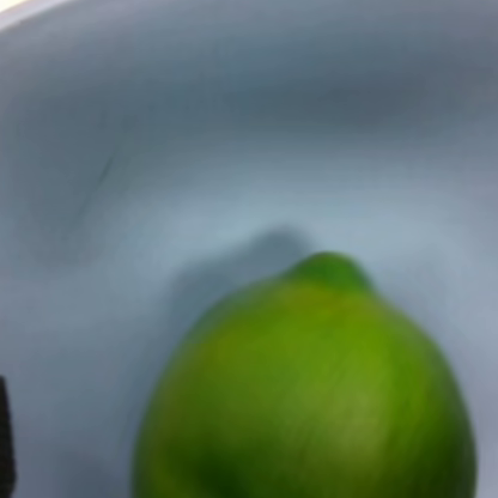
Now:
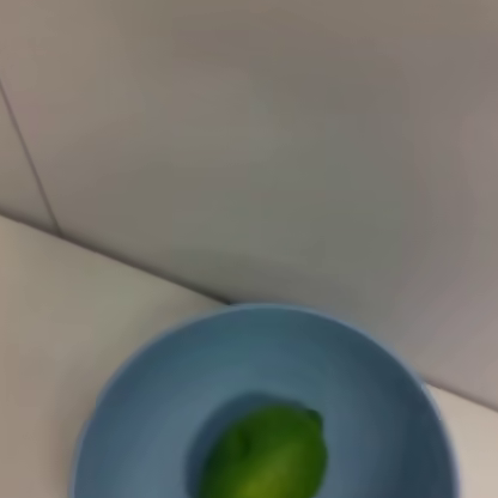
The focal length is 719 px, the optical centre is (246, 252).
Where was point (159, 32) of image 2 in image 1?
out of view
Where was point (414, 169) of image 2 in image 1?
out of view
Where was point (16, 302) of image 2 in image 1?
out of view
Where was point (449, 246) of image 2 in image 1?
out of view
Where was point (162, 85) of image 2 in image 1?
out of view
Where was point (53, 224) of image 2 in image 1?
out of view
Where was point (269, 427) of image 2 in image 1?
[239, 378]
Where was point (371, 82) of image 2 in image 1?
out of view
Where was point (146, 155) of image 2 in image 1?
out of view
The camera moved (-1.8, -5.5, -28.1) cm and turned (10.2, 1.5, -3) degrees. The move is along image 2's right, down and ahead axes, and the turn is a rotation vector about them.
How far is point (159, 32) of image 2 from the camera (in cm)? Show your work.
Match in image 1: out of view, so can't triangulate
Depth ≈ 30.6 cm
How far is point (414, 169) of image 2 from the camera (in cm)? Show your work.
Match in image 1: out of view, so can't triangulate
Depth ≈ 30.8 cm
